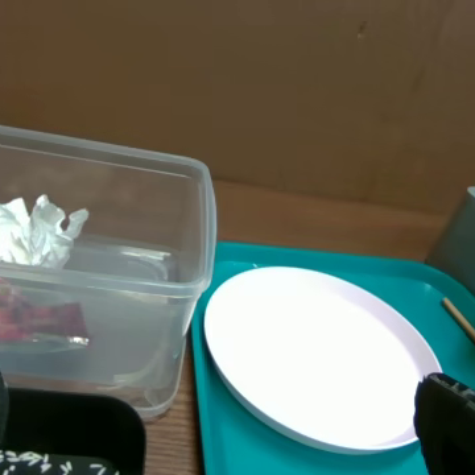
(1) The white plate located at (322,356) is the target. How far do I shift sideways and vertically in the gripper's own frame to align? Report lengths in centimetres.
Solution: The alignment correction needed for the white plate located at (322,356) in the gripper's own frame is 9 centimetres right and 16 centimetres down.
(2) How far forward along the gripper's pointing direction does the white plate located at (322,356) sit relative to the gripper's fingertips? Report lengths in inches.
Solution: 8 inches more.
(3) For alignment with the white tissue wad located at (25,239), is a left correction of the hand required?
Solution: Yep
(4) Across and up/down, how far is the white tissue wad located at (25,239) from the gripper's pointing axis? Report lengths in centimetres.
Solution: It's 14 centimetres left and 7 centimetres down in the gripper's frame.
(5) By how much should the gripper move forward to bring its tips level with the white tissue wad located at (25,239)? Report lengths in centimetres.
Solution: About 22 centimetres along the axis.
